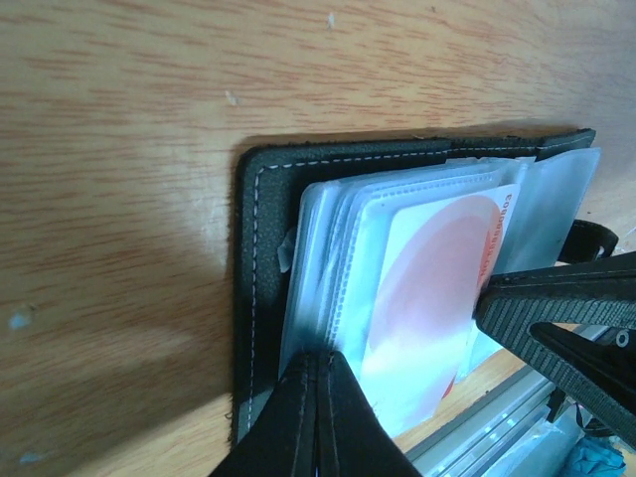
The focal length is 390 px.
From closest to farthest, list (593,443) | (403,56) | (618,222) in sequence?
1. (403,56)
2. (618,222)
3. (593,443)

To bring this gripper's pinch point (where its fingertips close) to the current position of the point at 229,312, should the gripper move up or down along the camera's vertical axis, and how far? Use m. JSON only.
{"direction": "up", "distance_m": 0.018}

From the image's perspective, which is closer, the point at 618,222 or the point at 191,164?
the point at 191,164

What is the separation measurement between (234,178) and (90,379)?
0.044 metres

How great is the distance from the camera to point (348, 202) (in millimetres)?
75

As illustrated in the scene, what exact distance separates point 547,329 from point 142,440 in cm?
12.3

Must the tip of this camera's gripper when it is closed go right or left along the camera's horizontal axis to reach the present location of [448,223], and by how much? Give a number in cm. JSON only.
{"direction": "right", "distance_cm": 3.2}

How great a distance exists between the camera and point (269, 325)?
86mm

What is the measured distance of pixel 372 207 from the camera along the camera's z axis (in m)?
0.077

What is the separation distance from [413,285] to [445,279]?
14mm

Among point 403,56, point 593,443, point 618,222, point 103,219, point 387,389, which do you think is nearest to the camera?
point 103,219

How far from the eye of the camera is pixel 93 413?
0.073 meters

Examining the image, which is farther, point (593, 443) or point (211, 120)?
point (593, 443)

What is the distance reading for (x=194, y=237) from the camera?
0.230 feet

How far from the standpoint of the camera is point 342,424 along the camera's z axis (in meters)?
0.060

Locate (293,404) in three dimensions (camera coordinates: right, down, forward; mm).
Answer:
(-4, 29, 67)

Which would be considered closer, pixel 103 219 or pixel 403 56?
pixel 103 219

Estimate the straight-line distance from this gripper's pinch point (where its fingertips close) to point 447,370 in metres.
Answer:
0.058

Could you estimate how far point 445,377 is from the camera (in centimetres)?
13.2

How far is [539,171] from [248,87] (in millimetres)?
107

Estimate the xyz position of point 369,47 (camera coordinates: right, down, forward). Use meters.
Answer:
(0.011, -0.037, 0.076)

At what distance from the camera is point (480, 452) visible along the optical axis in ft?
0.914

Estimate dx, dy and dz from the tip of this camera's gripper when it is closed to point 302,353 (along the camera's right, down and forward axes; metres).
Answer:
(-0.003, -0.007, -0.007)

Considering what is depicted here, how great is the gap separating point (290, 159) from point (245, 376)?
0.165 ft

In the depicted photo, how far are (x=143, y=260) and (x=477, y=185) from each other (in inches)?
3.18

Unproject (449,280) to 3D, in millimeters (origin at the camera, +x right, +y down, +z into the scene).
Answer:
(37, 12, 107)

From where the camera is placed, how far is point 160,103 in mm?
58
